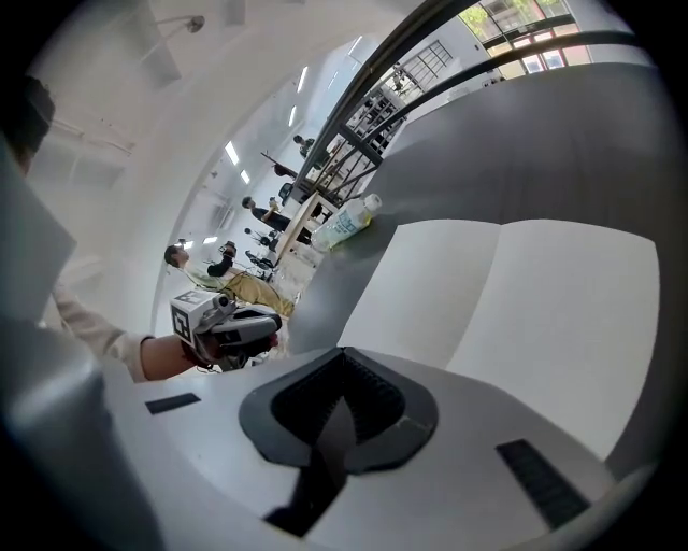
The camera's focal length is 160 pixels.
### Of the surface at (373, 253) and the surface at (454, 278), which is a longer way from the camera?
the surface at (373, 253)

### In this picture, how far from the camera is the surface at (290, 238)?
approx. 159.2 centimeters

### Am I right that the surface at (320, 308) is closer to the camera than the surface at (343, 312), or not?
no

